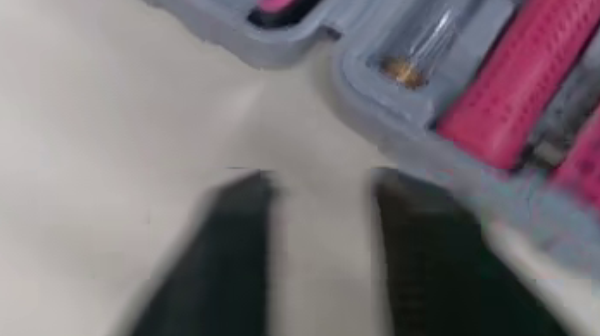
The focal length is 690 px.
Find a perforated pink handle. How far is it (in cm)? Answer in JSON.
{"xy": [492, 119], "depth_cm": 19.3}
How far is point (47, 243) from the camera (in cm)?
18.2
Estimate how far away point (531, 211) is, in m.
0.181
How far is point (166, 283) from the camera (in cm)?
8.2
